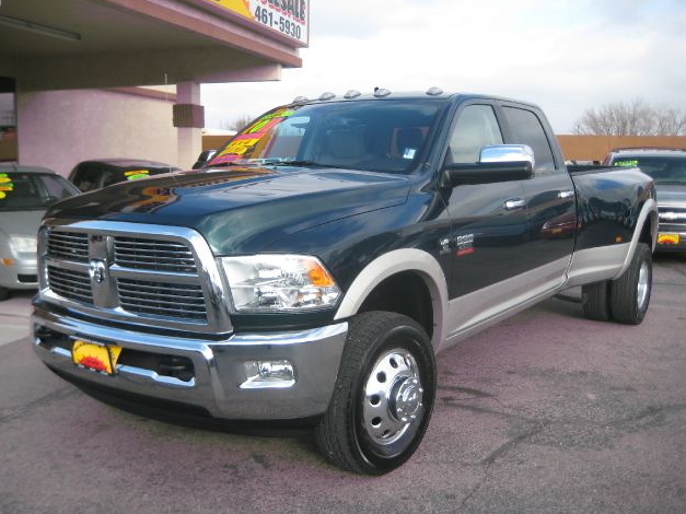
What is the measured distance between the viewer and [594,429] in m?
3.93

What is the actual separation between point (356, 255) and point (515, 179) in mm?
1663

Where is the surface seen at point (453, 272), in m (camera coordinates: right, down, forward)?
(0.61, 0.09, 3.84)

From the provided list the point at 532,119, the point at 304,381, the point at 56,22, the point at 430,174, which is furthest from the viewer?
the point at 56,22

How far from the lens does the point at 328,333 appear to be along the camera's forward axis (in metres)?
2.93

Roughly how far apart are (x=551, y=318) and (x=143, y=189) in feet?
14.9

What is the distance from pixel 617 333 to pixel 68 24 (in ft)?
36.6

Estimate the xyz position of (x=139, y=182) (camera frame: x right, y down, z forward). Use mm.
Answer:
(-1104, -407, 3743)

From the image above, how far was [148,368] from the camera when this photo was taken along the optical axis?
9.82ft

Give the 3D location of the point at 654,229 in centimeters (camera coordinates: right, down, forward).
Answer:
(305, -27, 676)

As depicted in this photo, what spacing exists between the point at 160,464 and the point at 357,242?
154 centimetres

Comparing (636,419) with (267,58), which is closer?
(636,419)

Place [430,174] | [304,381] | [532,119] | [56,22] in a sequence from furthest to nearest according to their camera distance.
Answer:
[56,22] > [532,119] > [430,174] > [304,381]

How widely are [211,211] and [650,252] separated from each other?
5.22 m

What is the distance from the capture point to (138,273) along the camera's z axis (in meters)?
2.98

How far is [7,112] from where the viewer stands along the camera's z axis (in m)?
17.3

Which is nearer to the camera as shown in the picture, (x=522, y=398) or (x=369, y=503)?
(x=369, y=503)

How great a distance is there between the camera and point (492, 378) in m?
4.84

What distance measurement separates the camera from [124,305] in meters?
3.10

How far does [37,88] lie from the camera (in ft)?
55.6

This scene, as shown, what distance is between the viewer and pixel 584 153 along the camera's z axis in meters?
33.1

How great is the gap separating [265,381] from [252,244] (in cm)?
57

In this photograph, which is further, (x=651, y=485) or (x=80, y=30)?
(x=80, y=30)
